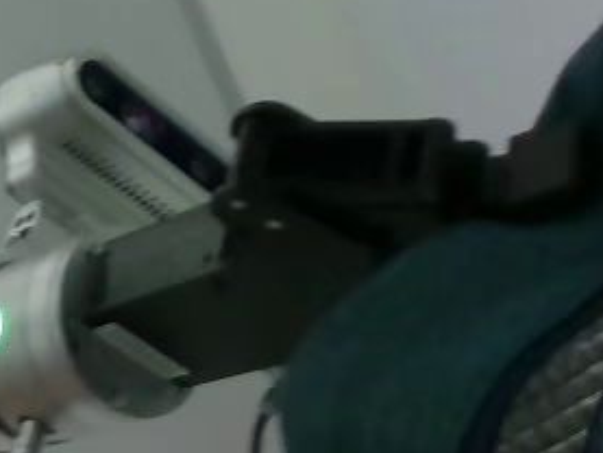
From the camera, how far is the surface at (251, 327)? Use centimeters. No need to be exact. approximately 34 centimeters
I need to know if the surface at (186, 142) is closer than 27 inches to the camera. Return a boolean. true
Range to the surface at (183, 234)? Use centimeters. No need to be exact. approximately 34 centimeters
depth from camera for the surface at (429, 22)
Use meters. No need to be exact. approximately 0.83 meters
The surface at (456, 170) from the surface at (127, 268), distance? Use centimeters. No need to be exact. approximately 11 centimeters
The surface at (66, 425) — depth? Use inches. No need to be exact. approximately 15 inches
